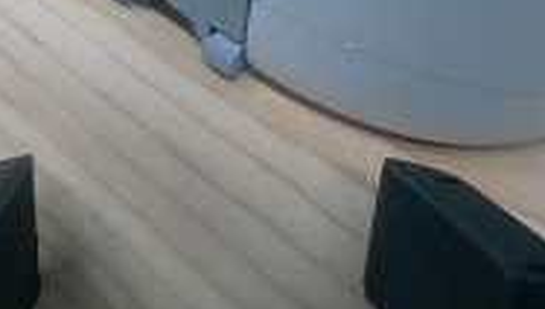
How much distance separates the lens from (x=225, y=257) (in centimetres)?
11.1

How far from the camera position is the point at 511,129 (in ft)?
0.396

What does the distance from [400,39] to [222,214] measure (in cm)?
4.2

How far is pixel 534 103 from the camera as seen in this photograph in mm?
113

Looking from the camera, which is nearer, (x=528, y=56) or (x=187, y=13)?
(x=528, y=56)

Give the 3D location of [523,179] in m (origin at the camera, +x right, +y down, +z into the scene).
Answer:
(0.046, 0.005, 0.130)

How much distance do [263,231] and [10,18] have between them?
0.072m

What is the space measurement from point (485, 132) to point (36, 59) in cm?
8.7

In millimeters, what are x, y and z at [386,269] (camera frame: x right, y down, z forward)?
(16, 17, 97)

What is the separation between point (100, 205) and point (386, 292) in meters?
0.051

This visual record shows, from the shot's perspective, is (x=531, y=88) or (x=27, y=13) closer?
(x=531, y=88)

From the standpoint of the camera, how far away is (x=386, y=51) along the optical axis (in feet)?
0.346

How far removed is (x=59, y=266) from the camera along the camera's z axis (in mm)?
104

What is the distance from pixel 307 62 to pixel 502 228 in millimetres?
49

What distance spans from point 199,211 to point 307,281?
0.022m

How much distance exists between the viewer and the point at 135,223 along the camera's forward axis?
111 millimetres

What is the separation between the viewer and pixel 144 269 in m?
0.107

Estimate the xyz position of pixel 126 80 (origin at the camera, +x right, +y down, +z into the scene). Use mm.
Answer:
(-30, -15, 127)

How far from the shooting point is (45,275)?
0.103 metres

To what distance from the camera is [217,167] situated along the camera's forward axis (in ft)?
0.394

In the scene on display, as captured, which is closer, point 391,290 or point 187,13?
point 391,290
